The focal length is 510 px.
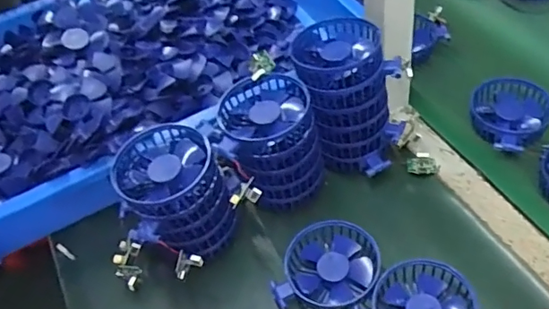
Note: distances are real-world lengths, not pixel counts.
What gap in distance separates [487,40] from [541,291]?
37.6cm

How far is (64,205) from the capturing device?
1.803 ft

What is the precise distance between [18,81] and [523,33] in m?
0.655

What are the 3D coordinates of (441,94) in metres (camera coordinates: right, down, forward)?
(0.218, -0.078, 0.657)

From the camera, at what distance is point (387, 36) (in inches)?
20.99

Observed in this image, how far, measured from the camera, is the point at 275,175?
498 mm

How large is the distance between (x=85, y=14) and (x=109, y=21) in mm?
31

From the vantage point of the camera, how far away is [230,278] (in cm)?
51.6

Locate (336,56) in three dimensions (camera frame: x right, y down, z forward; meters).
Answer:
(0.060, -0.095, 0.498)

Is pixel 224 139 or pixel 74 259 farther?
pixel 74 259

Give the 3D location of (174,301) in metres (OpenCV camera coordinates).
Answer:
(-0.097, 0.143, 0.505)

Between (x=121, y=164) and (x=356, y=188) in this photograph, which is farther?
(x=356, y=188)

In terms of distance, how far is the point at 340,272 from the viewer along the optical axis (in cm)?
47.8

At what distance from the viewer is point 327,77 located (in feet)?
1.598

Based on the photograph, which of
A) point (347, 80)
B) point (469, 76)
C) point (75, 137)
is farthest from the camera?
point (469, 76)

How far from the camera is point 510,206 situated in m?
0.515

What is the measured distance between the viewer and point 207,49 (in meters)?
0.636

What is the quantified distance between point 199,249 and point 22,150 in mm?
237

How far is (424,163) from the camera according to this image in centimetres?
55.0

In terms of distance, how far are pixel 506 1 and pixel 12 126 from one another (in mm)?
671

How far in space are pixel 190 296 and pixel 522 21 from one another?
0.567 m

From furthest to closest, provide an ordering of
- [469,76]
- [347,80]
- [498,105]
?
[469,76] > [498,105] > [347,80]

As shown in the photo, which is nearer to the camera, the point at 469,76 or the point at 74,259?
the point at 74,259
